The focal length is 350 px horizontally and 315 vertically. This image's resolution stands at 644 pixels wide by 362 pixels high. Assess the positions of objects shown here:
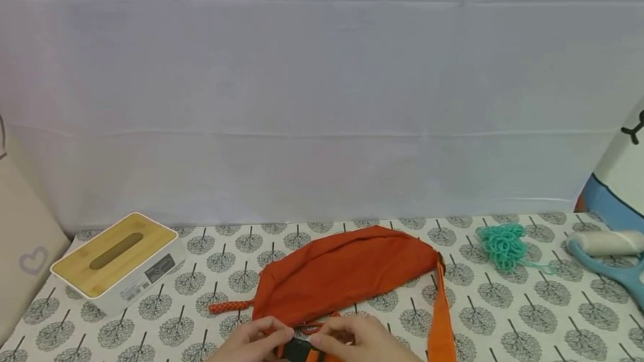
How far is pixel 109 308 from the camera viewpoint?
50.6cm

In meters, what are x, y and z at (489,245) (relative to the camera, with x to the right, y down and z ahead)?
(0.275, 0.119, 0.566)

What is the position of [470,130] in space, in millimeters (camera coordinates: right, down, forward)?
(228, -85, 548)

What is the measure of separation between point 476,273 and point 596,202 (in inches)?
12.27

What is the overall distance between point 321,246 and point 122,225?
0.342 metres

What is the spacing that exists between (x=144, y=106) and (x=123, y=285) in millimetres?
290

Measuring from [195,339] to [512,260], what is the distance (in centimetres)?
50.6

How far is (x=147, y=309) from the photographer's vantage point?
0.507 m

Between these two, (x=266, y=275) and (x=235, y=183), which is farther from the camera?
(x=235, y=183)

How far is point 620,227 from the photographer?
2.046ft

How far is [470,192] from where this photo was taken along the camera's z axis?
2.057ft

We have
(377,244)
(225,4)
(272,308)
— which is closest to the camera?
(225,4)

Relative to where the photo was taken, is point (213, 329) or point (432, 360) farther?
point (213, 329)

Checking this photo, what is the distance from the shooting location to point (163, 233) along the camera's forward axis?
21.96 inches

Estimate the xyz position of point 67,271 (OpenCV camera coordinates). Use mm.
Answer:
(-378, 150, 493)

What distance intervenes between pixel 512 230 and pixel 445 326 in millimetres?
223

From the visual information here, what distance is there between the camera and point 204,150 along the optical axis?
54.2cm

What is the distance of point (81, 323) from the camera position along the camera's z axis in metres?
0.486

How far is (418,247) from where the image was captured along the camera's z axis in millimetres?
563

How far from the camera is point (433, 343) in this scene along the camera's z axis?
0.455 metres

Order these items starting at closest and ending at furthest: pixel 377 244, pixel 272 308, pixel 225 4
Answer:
pixel 225 4 → pixel 272 308 → pixel 377 244

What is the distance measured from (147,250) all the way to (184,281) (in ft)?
0.266

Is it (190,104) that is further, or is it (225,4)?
(190,104)
